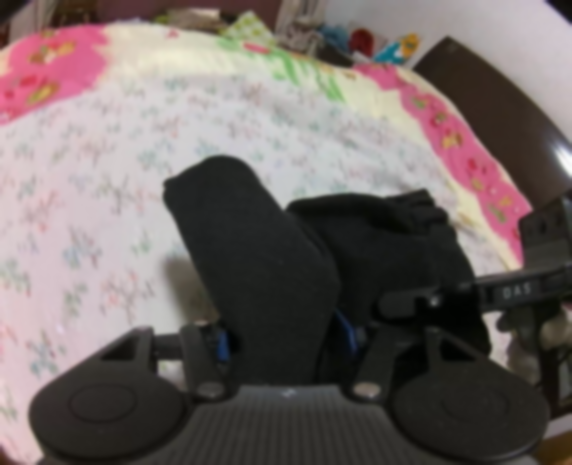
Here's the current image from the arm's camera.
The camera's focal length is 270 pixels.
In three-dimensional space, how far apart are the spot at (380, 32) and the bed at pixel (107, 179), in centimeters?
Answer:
199.3
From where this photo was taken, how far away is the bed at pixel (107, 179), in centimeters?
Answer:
24.9
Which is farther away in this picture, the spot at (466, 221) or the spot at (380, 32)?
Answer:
spot at (380, 32)
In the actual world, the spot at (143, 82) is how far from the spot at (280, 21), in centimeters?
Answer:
169.3
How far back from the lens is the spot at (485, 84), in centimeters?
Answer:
89.6
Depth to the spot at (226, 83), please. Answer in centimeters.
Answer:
42.8
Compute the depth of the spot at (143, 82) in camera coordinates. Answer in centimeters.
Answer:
35.2
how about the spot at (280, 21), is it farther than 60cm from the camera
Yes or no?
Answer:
yes
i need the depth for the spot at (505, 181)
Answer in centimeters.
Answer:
77.5
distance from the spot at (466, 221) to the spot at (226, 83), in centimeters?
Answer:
68.6
